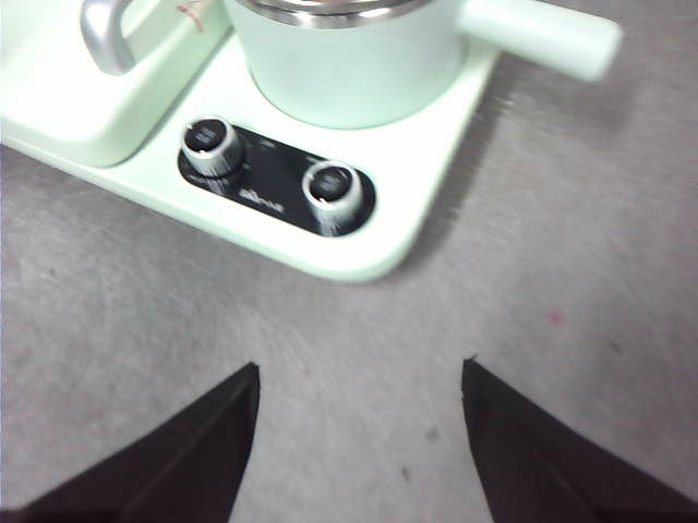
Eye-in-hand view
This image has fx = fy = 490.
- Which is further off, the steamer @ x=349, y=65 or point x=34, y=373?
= point x=34, y=373
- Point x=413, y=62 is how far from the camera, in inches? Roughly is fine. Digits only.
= 11
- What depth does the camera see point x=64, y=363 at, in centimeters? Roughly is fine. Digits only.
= 33
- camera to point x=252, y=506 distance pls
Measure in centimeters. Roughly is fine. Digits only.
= 28
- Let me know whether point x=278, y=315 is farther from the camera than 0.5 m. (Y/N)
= N.
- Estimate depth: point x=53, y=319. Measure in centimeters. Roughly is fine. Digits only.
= 34
